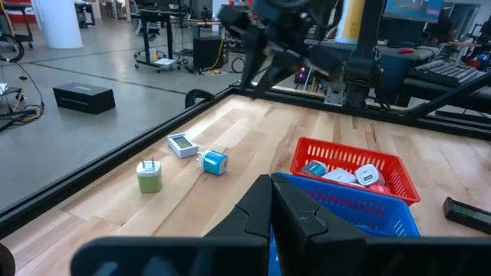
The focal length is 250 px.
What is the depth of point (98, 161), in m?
0.37
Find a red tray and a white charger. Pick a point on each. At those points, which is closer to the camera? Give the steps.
Red tray: pixel (347, 157), depth ≈ 39.0 cm
White charger: pixel (369, 175), depth ≈ 35.0 cm
Depths: 35.0 < 39.0
Answer: white charger
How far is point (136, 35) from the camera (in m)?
5.73
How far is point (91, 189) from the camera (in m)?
0.34
